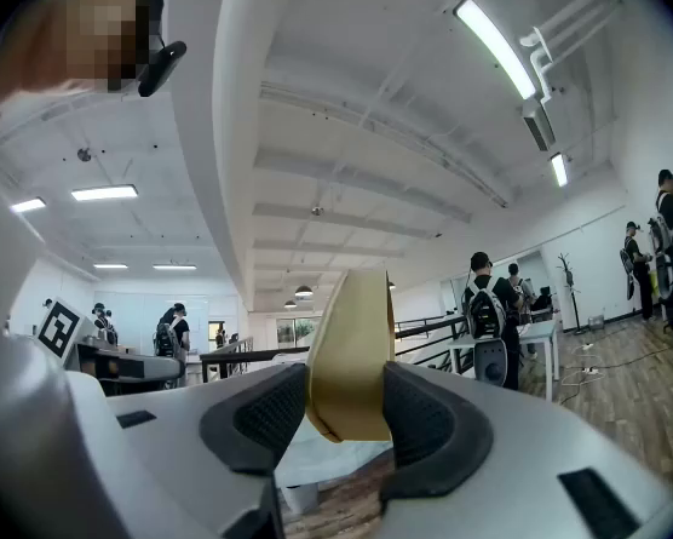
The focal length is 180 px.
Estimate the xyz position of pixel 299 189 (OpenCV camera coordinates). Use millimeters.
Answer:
(-736, -1577, 3429)

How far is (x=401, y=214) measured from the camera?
4.617m

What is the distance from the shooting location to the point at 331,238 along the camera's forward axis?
5500mm

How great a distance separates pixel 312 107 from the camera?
65.88 inches

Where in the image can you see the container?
[351,357]

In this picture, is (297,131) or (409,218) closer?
(297,131)

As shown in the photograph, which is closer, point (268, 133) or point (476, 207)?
point (268, 133)

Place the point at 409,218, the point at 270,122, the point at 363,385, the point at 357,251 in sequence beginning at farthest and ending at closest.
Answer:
the point at 357,251, the point at 409,218, the point at 270,122, the point at 363,385

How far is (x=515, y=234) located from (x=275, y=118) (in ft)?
19.023

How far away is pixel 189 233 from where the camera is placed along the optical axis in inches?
163.20

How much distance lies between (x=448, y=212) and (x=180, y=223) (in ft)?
22.229

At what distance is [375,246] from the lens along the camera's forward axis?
252.04 inches

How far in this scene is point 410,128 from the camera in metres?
2.025

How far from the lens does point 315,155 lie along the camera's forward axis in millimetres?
2631

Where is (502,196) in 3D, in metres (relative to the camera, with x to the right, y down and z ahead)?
(4.133, -1.849, 3.395)

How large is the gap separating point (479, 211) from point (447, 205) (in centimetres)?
138.3

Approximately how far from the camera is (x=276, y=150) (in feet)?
8.050

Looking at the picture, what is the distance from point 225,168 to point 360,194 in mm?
2991
